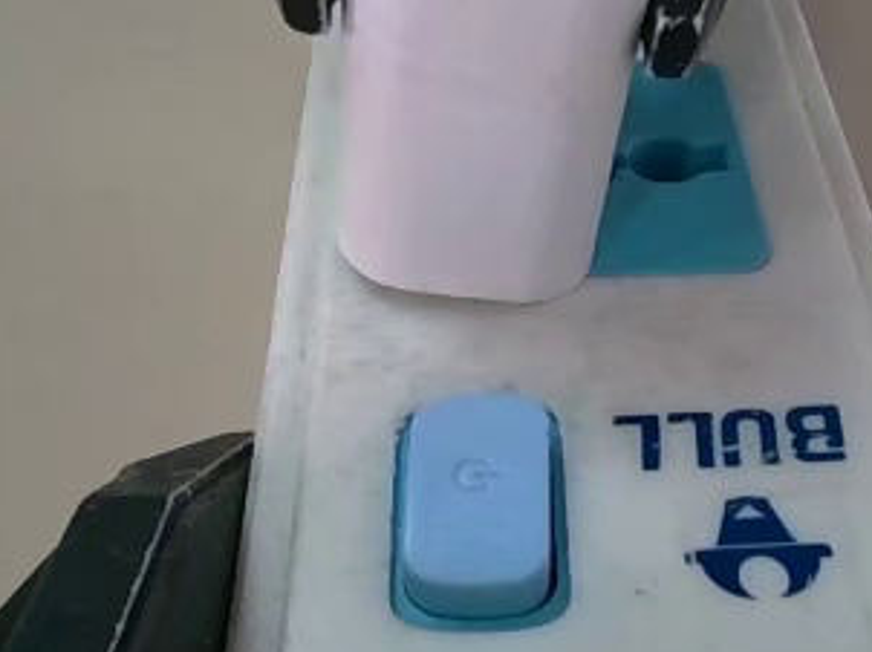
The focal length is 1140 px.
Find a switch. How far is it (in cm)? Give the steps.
Location: (477, 460)
Opposite edges: (476, 396), (476, 618)
Span in pixels = 618 - 396 = 222 px
Physical span ≈ 1.7 cm
Depth = focal length × physical span / span in pixels = 1140 × 1.7 / 222 = 8.7 cm
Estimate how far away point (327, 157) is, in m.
0.113
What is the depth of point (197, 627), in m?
0.077
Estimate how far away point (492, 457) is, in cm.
8.4
